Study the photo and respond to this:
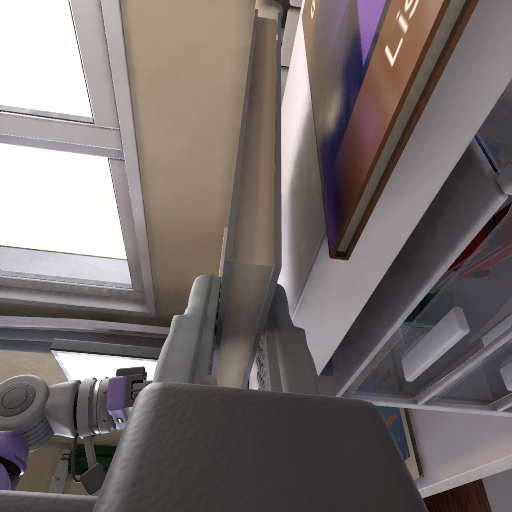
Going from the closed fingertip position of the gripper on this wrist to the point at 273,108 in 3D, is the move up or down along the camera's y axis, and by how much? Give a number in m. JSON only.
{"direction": "up", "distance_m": 0.078}

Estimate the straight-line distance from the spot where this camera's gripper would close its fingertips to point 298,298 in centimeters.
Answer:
6.7

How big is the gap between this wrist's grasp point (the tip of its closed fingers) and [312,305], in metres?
0.074

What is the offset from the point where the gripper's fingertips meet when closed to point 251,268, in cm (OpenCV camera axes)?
(0.6, -1.4, -6.3)

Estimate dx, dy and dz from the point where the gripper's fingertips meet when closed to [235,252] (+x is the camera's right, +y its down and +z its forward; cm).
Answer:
(0.2, -1.8, -6.3)

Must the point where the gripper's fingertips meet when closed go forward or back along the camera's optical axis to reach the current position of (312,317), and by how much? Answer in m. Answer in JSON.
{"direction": "forward", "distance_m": 0.071}

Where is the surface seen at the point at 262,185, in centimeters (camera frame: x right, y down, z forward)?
(0.2, -2.3, 12.5)

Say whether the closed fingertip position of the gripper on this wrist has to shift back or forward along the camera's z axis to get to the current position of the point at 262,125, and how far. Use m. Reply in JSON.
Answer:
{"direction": "back", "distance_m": 0.019}

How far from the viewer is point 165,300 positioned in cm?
127.9

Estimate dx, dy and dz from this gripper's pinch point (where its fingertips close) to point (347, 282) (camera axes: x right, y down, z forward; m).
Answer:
(0.058, -0.003, 0.042)

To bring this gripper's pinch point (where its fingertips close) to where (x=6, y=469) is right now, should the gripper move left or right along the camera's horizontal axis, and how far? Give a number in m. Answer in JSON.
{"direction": "left", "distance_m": 0.267}

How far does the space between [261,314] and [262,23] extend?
179 mm

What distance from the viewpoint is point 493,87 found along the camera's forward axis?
12.6 centimetres

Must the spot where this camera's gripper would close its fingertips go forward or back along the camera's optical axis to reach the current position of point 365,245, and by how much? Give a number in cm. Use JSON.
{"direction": "forward", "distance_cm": 1.9}

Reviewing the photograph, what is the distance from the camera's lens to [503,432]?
481 millimetres

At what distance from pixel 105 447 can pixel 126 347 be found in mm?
2059

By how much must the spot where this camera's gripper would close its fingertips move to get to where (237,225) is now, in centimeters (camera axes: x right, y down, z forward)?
(0.2, -2.6, -5.6)

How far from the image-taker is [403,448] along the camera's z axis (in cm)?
70.1

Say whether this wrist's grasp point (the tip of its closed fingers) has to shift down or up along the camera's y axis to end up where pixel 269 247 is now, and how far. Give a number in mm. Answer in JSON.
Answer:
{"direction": "up", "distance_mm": 20}

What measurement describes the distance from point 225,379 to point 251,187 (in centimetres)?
8.4
